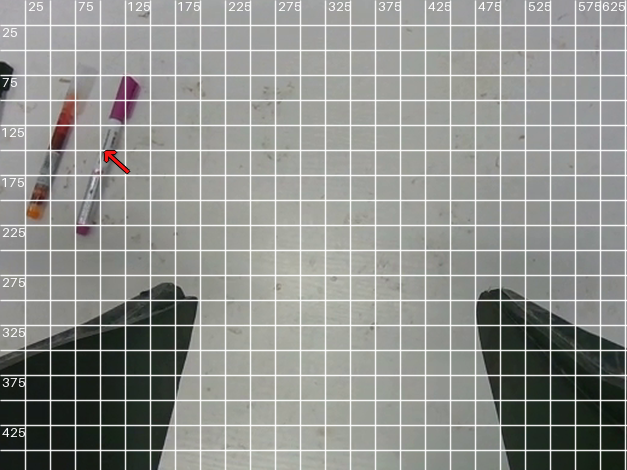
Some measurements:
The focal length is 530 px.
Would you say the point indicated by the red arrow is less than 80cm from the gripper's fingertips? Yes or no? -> Yes.
